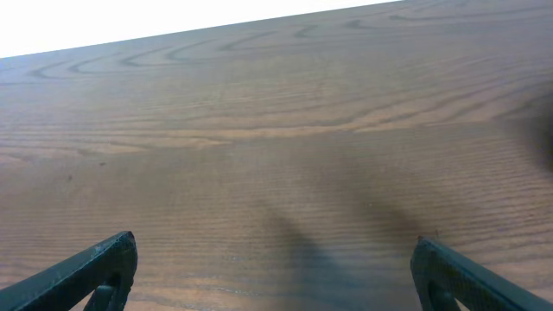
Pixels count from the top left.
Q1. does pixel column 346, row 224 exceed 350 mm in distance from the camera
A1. Nope

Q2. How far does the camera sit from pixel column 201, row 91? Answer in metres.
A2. About 0.415 m

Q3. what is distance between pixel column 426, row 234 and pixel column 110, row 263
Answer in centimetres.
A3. About 22.2 cm

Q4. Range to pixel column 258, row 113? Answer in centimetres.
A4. About 35.7 cm

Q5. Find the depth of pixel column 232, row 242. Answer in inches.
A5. About 9.6 in

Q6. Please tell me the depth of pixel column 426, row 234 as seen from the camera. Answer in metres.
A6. About 0.222 m

